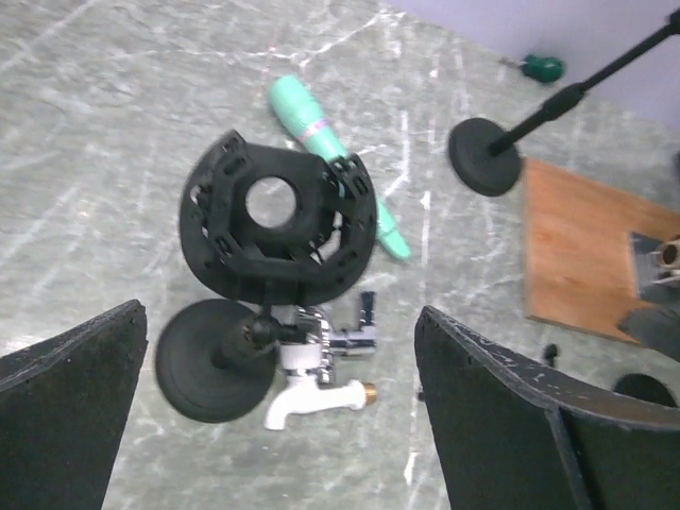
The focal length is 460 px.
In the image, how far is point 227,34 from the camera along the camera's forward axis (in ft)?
1.710

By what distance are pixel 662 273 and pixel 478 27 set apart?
0.423 metres

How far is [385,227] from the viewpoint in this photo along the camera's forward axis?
19.45 inches

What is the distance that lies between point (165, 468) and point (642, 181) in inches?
30.52

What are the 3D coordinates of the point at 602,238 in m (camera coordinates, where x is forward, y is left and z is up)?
(0.651, -0.354, 0.022)

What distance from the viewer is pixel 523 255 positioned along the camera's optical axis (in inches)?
23.62

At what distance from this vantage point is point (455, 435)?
0.366ft

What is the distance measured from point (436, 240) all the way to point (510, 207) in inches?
5.28

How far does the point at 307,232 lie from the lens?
260mm

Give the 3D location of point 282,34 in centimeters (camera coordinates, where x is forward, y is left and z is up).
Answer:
(55.3, 7.1, 26.8)

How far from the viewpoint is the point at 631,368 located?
61.8 cm

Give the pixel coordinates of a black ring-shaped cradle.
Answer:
[275, 207]

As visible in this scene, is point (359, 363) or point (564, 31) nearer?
point (359, 363)

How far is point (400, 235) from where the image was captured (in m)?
0.501

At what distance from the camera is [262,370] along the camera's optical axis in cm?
41.6

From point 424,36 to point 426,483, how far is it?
1.856ft

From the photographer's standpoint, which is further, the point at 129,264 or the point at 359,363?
the point at 359,363

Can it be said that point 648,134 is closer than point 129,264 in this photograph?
No
